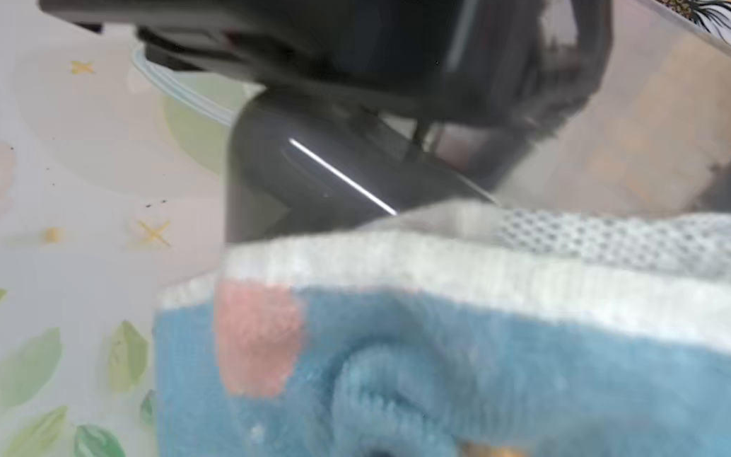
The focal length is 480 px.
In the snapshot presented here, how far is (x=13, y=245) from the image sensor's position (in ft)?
1.153

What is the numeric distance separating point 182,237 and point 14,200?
117 millimetres

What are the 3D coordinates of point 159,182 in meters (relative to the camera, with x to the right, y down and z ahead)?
(-0.163, -0.036, 0.399)

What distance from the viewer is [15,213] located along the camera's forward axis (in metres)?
0.364

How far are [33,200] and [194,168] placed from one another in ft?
0.363

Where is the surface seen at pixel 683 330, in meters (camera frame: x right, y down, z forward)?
(0.042, 0.013, 0.060)

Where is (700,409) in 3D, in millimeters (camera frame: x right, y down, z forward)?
(44, 22, 59)

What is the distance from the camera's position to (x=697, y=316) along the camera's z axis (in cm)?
6.0

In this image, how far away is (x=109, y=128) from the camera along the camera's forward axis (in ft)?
1.373

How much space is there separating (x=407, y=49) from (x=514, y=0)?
0.014m

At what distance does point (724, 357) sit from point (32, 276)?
39.0 cm

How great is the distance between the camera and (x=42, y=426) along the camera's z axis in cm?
30.0

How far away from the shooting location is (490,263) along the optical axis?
0.071 metres

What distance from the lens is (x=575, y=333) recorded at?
6.5cm

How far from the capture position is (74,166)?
393 mm

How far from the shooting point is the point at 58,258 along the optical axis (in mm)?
352
